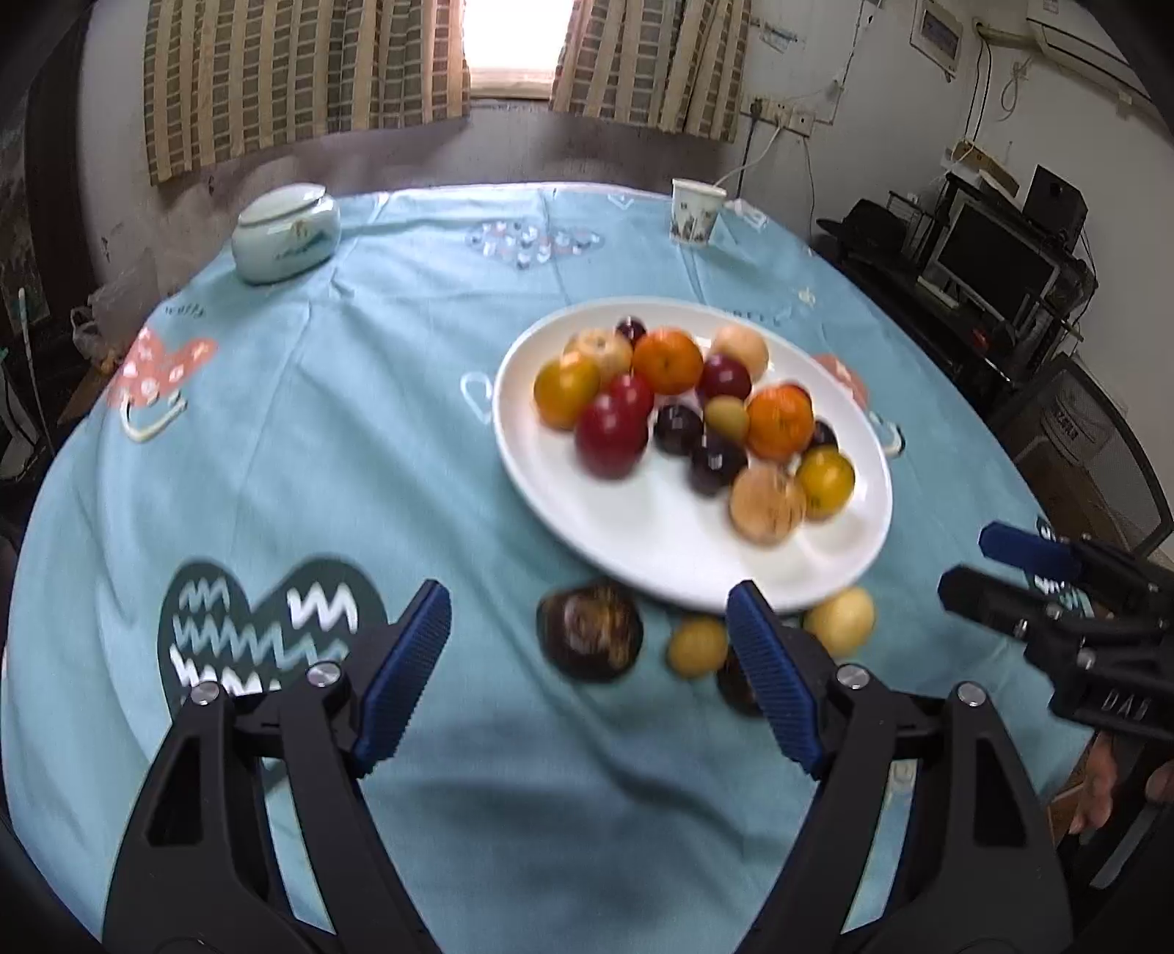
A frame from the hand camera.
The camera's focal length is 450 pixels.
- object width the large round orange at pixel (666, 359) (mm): 44
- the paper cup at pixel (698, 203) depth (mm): 483
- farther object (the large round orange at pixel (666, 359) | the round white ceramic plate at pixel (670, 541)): large round orange
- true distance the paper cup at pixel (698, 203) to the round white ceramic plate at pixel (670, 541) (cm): 45.7
